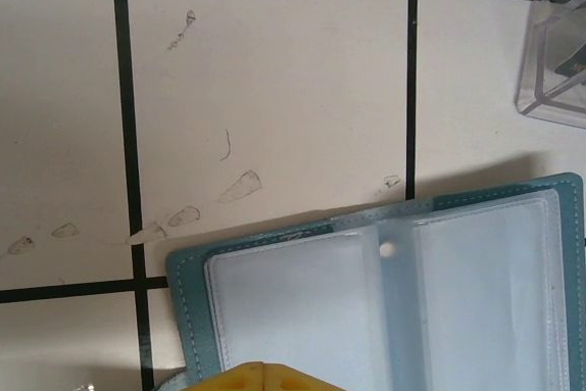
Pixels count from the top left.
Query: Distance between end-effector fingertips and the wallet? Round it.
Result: 9cm
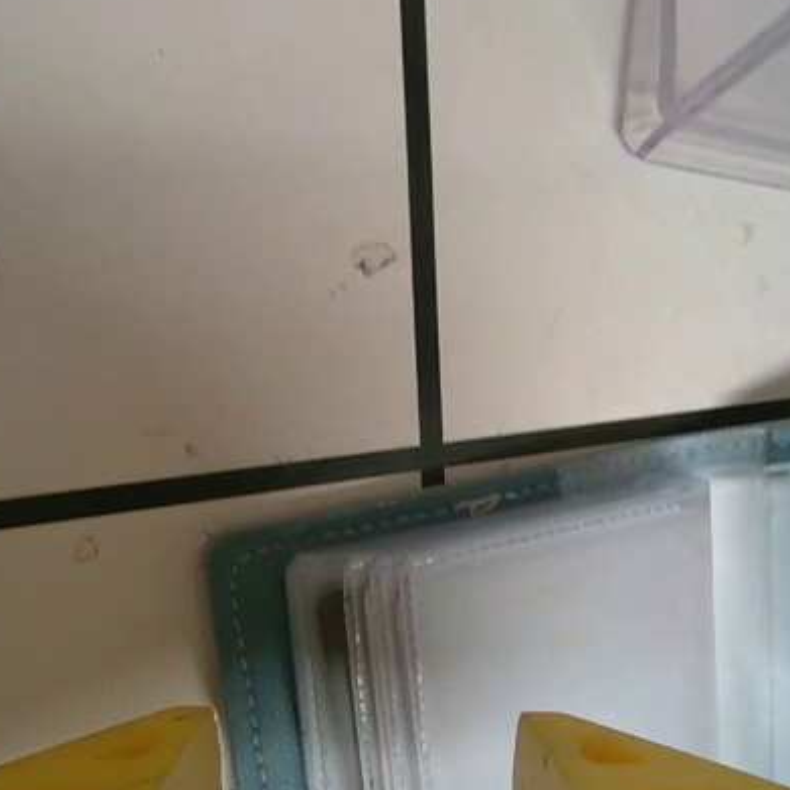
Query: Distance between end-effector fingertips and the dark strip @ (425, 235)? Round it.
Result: 7cm
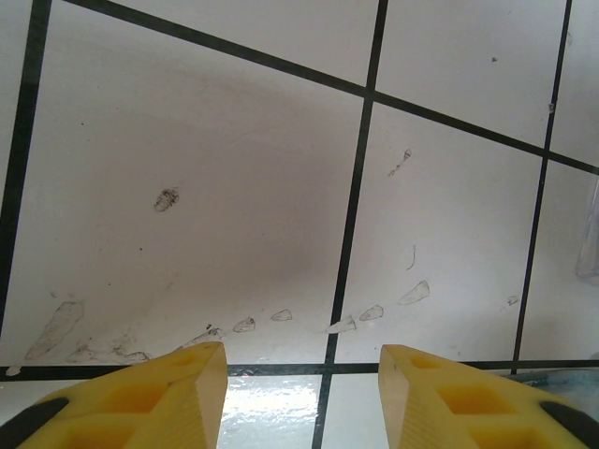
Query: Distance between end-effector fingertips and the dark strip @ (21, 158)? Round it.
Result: 9cm
